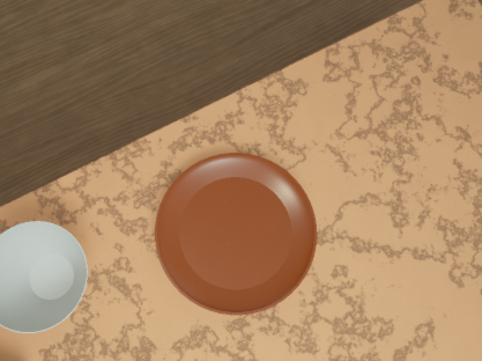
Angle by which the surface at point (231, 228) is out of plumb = 90°
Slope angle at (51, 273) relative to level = 0°
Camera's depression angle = 77°
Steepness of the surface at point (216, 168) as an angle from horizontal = 21°
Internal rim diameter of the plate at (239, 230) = 19.6 cm
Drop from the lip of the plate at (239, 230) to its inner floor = 1.1 cm
